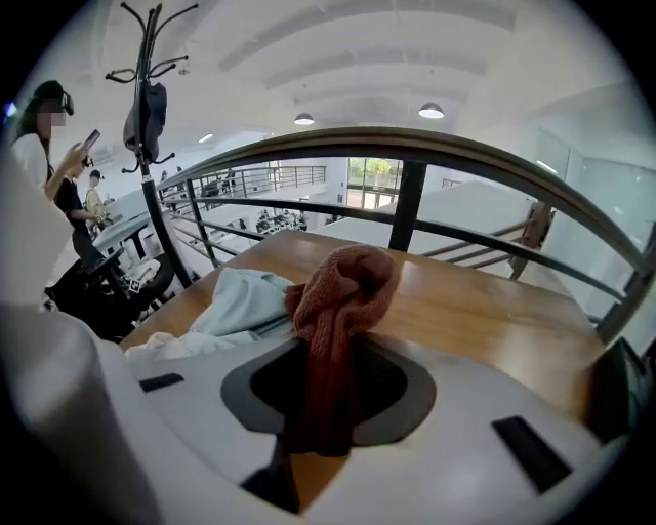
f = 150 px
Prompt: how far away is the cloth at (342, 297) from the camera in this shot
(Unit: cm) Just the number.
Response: 9.8

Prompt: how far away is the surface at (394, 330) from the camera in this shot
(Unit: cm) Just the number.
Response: 19.1

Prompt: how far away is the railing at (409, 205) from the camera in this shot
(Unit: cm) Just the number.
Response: 37.2

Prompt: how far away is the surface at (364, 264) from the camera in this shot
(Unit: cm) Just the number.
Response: 10.2

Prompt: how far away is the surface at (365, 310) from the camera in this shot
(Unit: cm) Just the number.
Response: 9.7

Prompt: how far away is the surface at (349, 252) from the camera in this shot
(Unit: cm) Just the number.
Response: 10.1

